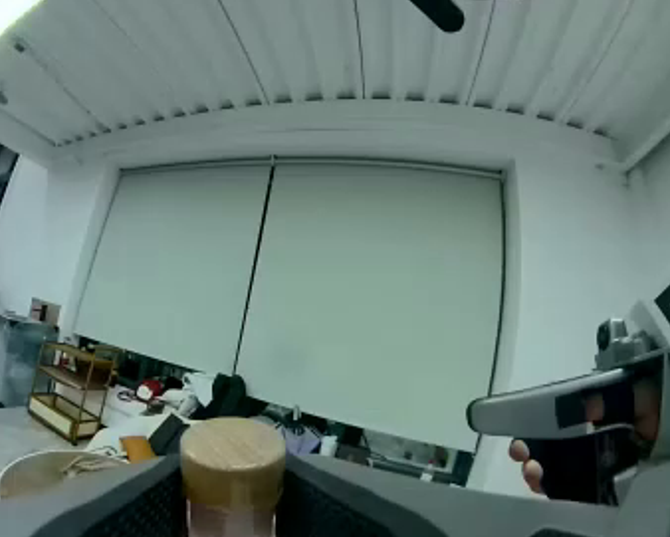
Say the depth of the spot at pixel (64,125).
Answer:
It's roughly 2.1 meters from the lens.
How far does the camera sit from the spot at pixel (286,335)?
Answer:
The spot at pixel (286,335) sits about 2.0 meters away.
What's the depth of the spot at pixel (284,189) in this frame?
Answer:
2.3 meters from the camera.
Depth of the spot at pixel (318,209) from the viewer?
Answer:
2.3 meters or so.
